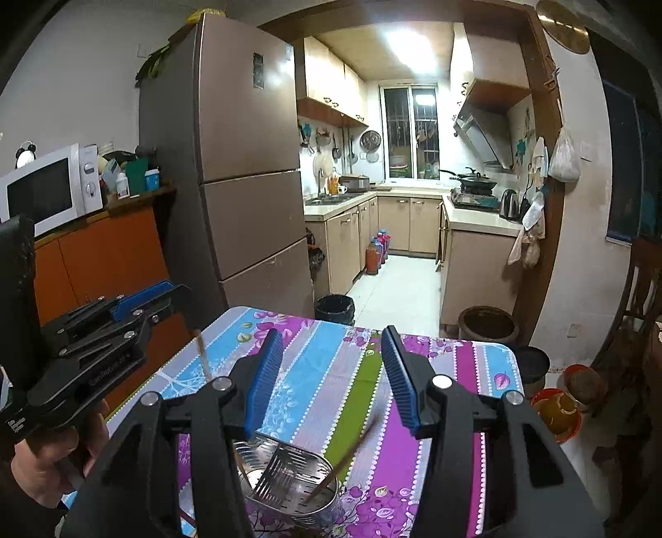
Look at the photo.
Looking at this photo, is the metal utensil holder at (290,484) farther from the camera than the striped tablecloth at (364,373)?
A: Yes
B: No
B
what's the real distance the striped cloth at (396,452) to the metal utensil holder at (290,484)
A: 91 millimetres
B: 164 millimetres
B
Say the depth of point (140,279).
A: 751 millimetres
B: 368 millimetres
A
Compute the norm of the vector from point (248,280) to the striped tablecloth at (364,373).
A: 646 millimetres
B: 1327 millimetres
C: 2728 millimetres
A
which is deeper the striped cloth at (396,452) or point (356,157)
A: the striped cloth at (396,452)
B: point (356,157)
B
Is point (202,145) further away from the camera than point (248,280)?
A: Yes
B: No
B
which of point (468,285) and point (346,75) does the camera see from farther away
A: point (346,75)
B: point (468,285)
A
